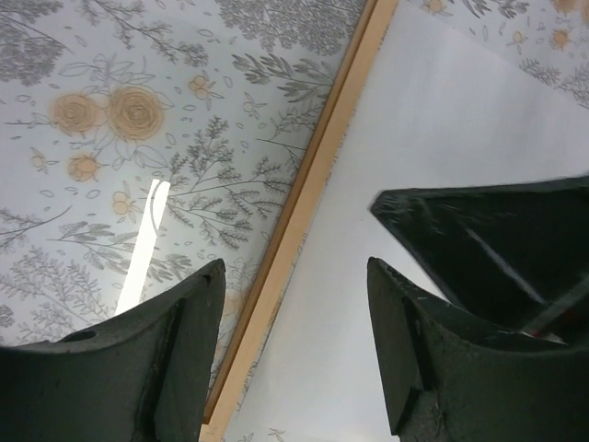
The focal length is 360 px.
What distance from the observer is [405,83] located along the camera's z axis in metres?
0.315

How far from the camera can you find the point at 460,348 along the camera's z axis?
64 millimetres

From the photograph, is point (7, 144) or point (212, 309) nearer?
point (212, 309)

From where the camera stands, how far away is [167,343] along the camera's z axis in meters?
0.085

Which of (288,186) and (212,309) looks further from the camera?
(288,186)

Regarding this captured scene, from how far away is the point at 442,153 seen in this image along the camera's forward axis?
331 mm

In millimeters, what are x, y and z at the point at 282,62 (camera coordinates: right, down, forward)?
(-14, -129, 290)

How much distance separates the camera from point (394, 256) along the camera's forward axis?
33.3 centimetres

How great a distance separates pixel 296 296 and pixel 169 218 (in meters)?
0.125

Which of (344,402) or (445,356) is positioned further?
(344,402)

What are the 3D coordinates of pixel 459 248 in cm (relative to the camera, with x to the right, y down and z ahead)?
(6.4, 1.0, 14.4)

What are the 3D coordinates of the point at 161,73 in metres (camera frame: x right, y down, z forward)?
(-0.105, -0.112, 0.271)

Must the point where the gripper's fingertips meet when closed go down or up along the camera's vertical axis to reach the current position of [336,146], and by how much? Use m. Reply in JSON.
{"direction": "up", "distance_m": 0.080}

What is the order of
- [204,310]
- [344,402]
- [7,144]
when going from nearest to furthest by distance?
1. [204,310]
2. [7,144]
3. [344,402]

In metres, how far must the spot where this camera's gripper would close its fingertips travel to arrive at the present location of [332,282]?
0.179

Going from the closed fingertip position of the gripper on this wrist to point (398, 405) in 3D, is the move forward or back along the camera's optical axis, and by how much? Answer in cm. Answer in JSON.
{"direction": "back", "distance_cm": 4.7}

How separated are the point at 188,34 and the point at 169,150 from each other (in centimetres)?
8.9

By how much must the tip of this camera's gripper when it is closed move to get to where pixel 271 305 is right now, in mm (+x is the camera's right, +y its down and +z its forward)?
(-21, 48, 143)

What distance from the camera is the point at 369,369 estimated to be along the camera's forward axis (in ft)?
1.120

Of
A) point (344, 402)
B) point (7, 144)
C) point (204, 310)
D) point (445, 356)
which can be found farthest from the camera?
point (344, 402)

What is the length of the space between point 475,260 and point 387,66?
22.5cm

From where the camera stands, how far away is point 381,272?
12.7 cm

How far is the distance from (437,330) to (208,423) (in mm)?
276

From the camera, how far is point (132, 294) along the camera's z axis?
285 mm

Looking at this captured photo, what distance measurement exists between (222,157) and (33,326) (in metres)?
0.193

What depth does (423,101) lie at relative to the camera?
0.321 meters

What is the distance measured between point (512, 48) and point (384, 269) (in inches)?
12.62
